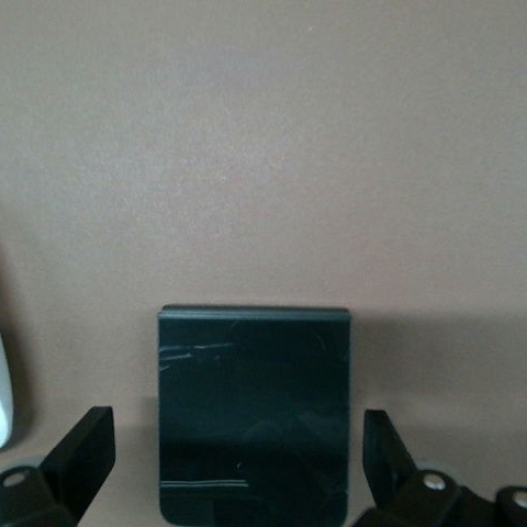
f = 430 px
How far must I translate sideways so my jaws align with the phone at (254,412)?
0.4 cm right.
